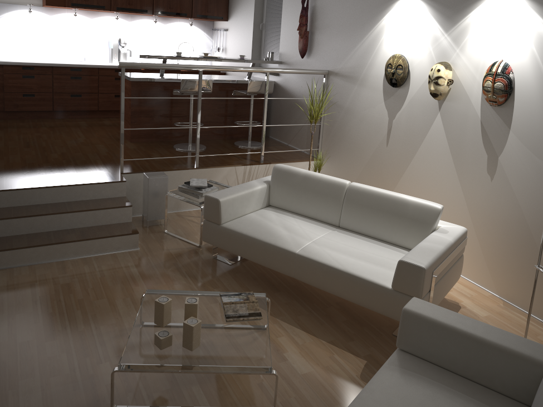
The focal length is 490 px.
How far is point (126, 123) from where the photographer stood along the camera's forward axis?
5998 mm

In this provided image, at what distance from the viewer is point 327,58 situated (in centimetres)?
538

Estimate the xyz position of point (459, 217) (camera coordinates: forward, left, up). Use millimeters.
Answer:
(4054, -1545, -114)

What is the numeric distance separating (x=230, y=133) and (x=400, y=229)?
3440mm

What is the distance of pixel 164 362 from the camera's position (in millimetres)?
2479

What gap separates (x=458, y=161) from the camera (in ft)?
13.1

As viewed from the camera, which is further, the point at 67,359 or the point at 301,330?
the point at 301,330

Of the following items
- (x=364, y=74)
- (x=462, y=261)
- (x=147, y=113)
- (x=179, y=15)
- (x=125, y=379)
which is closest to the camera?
(x=125, y=379)

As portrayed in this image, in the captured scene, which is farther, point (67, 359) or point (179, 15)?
point (179, 15)

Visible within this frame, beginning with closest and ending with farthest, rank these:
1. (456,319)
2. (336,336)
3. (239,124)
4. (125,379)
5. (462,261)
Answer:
(456,319)
(125,379)
(336,336)
(462,261)
(239,124)

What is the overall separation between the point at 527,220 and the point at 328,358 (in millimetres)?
1760

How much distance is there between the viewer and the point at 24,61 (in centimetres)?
663

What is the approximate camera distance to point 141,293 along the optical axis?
11.6 feet

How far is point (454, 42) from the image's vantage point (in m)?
3.83

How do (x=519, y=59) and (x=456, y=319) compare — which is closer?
(x=456, y=319)

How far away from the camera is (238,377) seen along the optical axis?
281 cm

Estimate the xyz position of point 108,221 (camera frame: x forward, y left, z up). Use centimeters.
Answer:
(425, 139, -15)

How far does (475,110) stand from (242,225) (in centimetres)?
203

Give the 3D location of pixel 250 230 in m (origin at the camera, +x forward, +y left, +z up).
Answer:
(3.71, 0.16, -0.20)

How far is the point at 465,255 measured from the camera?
13.3 feet

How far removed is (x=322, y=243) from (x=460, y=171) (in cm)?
137

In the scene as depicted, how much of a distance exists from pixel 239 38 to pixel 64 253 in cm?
467

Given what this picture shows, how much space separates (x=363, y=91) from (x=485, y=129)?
4.97 feet
